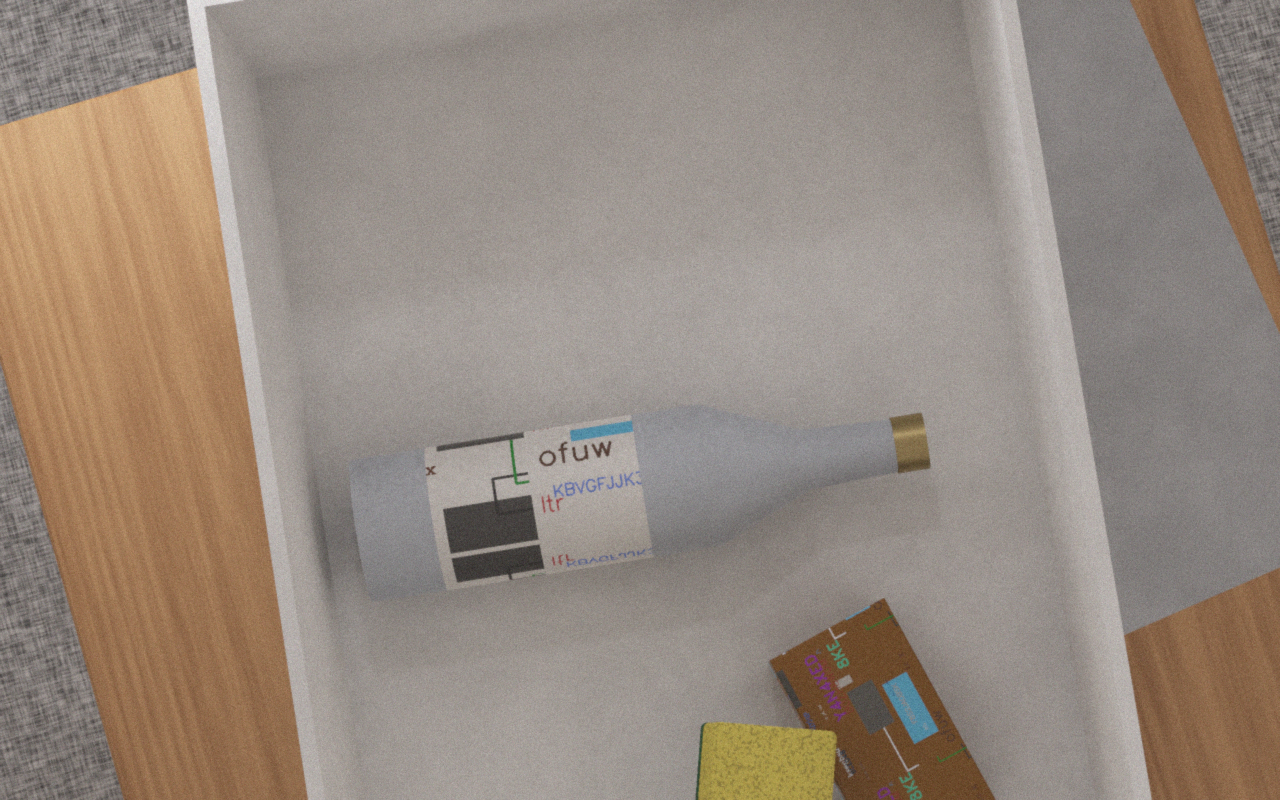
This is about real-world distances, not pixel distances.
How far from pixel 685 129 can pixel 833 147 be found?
8.0 cm

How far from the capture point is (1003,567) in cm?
219.5

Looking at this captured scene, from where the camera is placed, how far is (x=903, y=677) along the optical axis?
6.956 ft

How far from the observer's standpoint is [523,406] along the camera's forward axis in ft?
7.245

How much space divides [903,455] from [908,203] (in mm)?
149

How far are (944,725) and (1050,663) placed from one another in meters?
0.100

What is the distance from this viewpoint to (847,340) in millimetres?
2207

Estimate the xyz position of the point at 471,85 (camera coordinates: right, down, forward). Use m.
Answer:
(-0.091, -0.170, 2.223)

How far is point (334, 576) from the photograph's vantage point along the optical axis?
220.3cm

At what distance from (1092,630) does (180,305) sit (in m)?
0.531

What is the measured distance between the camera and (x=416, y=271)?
7.269 feet

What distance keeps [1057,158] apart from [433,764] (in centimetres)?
46.8

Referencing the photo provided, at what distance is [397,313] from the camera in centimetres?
221.4

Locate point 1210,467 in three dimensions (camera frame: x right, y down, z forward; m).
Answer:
(0.306, 0.036, 2.200)

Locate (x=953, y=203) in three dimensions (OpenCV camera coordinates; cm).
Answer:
(16.9, -10.6, 221.2)

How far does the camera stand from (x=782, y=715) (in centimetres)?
219.1

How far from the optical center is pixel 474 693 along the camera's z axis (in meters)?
2.196

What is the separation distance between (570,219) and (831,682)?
0.295 m
